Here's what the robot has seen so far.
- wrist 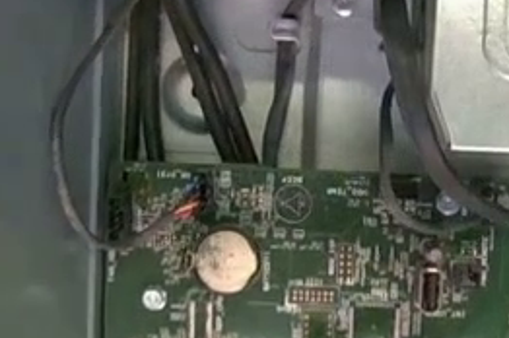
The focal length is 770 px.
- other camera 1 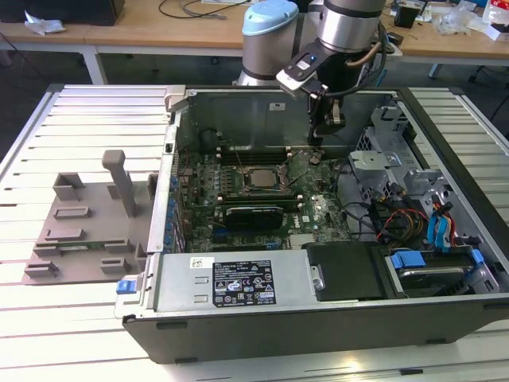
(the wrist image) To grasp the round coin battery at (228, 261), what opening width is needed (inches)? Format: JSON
{"value_in": 0.8}

